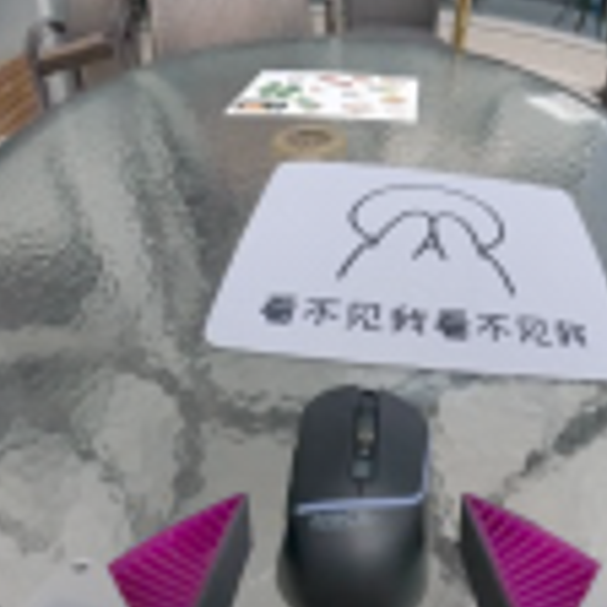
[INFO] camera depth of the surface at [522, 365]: 24.9cm
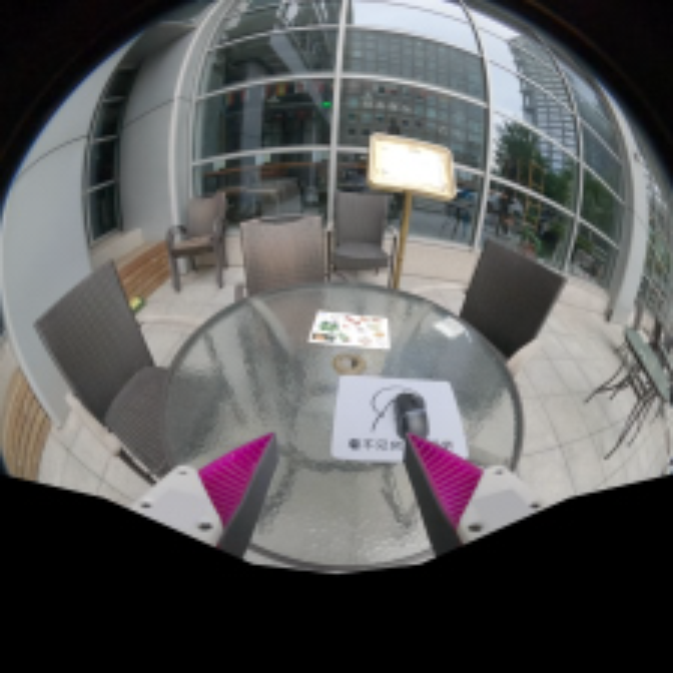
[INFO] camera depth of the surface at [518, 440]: 43.9cm
